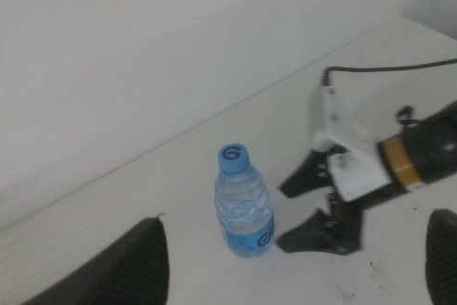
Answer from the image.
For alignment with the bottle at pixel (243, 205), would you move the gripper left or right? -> left
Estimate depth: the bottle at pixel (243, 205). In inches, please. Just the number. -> 18.1
